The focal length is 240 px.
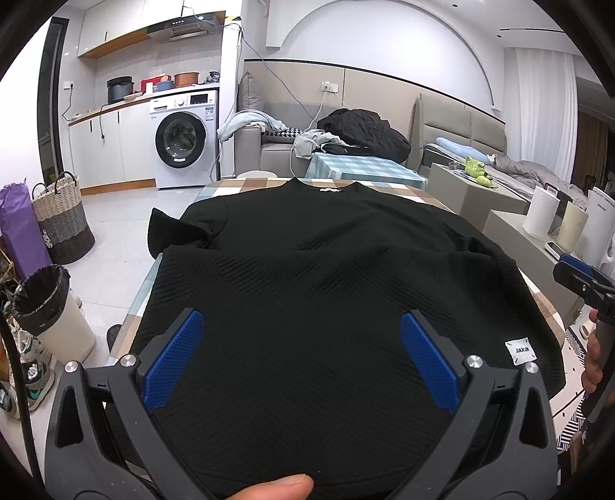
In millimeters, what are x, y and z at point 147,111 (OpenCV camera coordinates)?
(-1605, -1401, 1852)

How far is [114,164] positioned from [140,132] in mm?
556

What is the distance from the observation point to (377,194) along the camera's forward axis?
2.546ft

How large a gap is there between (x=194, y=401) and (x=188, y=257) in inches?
8.71

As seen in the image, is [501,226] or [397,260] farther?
[501,226]

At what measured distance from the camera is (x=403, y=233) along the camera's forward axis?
1.808ft

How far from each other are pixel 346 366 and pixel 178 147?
257.3 cm

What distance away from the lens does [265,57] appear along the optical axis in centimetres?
227.0

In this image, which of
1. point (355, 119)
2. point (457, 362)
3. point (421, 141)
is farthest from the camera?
point (421, 141)

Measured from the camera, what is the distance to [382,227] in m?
0.567

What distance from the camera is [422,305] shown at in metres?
0.342

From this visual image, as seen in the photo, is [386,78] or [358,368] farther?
[386,78]

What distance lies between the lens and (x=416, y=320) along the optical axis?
0.334ft

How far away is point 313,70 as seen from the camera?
2375 millimetres

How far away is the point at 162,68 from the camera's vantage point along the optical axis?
197.6 centimetres

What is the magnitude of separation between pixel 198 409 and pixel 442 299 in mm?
397

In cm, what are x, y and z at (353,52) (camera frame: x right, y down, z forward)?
(70.4, -246.9, 227.1)

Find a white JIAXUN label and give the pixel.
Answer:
[517,350]

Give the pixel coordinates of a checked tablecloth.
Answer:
[230, 184]

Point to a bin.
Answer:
[50,307]
